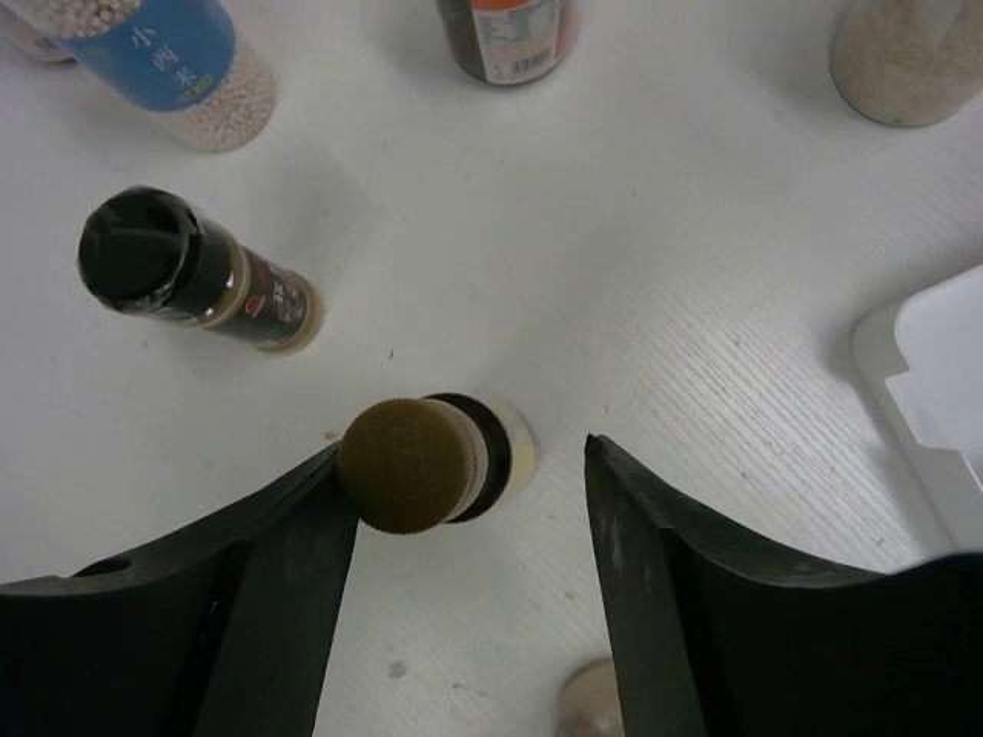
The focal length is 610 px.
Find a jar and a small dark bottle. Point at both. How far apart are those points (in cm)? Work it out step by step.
Jar: pixel (507, 42), depth: about 25.4 cm
Small dark bottle: pixel (155, 260), depth: about 18.5 cm
Gap across the image: about 15.1 cm
Depth gap = 25.4 - 18.5 = 6.9 cm
Straight-line distance = sqrt(gap across the image^2 + depth gap^2) = sqrt(15.1^2 + 6.9^2) = 16.6 cm
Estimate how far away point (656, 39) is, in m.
0.282
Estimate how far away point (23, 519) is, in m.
0.292
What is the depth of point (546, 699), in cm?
25.5
